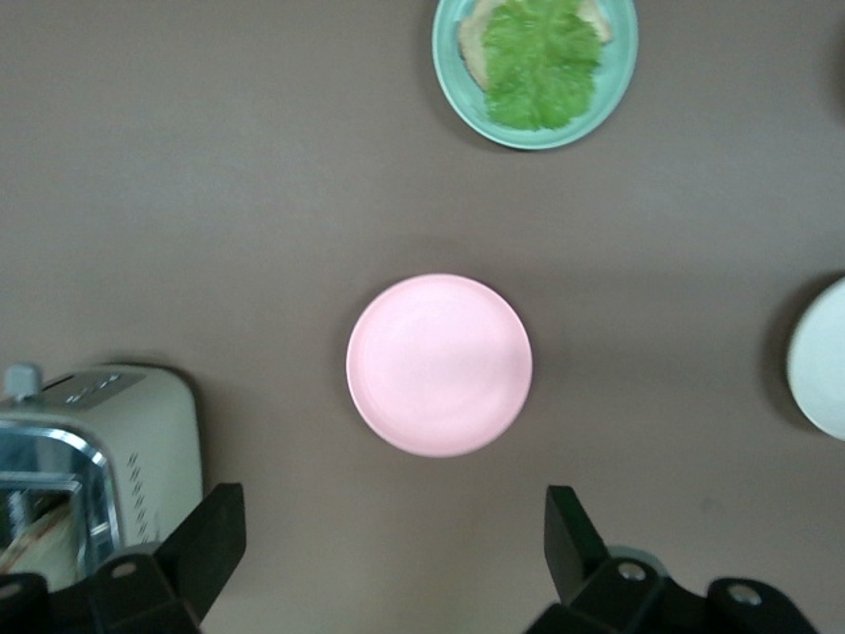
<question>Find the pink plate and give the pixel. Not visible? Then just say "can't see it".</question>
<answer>(440, 365)</answer>
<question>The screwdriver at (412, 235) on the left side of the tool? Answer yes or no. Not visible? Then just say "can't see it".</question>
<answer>can't see it</answer>
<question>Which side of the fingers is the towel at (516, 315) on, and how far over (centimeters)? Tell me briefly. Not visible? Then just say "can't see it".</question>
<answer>can't see it</answer>
